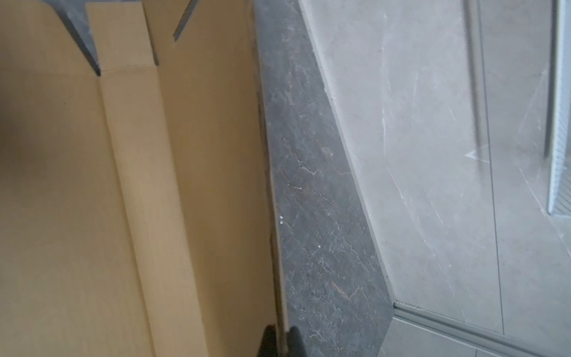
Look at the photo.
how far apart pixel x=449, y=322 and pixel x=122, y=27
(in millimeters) ~823 millimeters
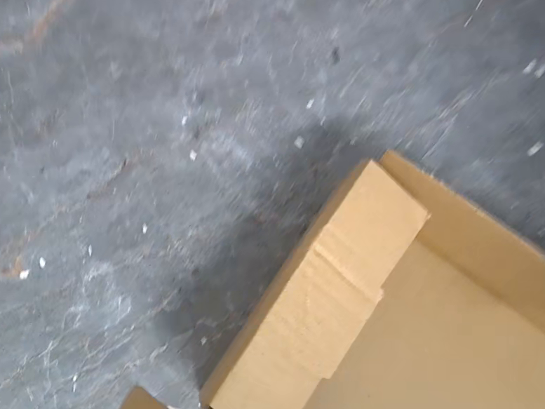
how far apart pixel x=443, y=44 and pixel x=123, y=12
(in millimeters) ~223 millimeters
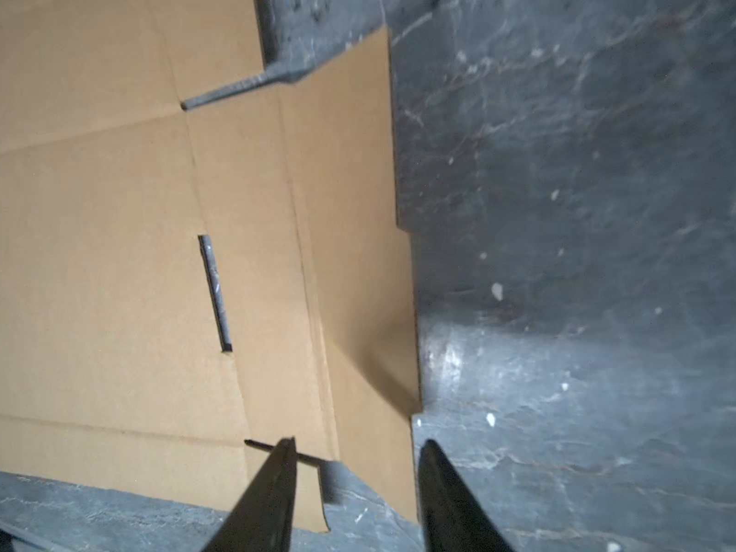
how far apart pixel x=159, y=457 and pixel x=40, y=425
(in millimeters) ~109 millimeters
